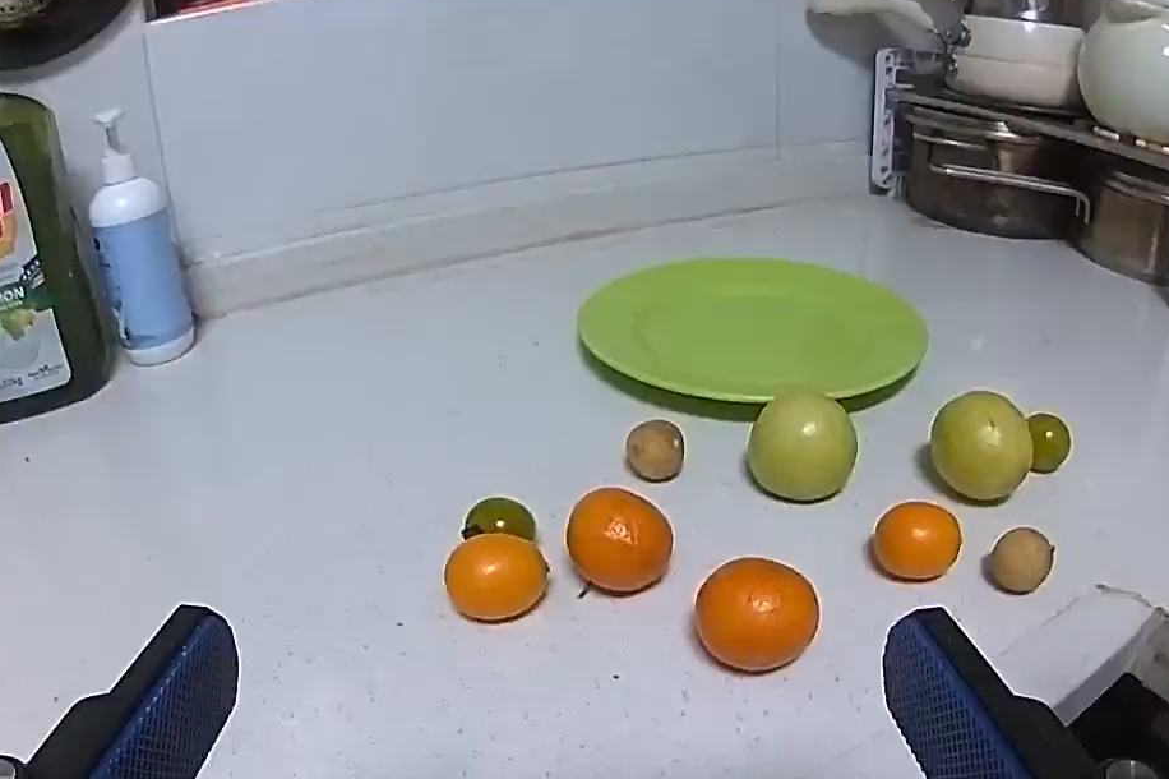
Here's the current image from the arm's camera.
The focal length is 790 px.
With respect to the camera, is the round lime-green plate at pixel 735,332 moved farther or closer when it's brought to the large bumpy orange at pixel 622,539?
closer
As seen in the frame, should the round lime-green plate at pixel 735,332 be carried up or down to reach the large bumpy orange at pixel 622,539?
down
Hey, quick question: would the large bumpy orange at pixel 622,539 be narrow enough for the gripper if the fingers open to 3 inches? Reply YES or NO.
YES
